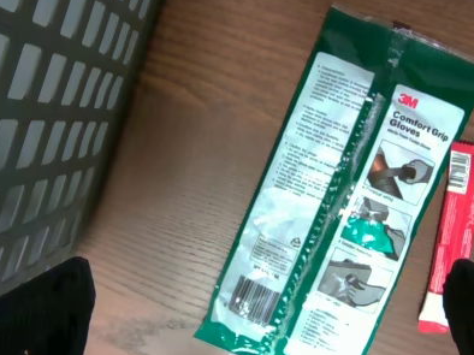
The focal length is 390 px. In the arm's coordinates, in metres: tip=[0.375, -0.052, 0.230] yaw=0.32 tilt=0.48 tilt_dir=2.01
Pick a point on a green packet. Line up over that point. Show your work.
Green packet: pixel (389, 88)
Going straight down, the gripper lands at: (280, 189)
Gap right in the picture ≈ 0.087 m
Gap up in the picture ≈ 0.084 m
Picture right, in the arm's axes = (cos(yaw), sin(yaw)) = (cos(0.32), sin(0.32)) = (0.949, 0.315)
Picture up, in the arm's axes = (-sin(yaw), cos(yaw)) = (-0.315, 0.949)
Move = gap right × picture right + gap up × picture up = 0.087 × (0.949, 0.315) + 0.084 × (-0.315, 0.949) = (0.056, 0.107) m
Goal = tip + move = (0.375, -0.052) + (0.056, 0.107) = (0.431, 0.055) m
Distance to move = √(0.056² + 0.107²) = 0.121 m
Lined up before moving (within 0.02 m)? 0.121 ≥ 0.02, so no
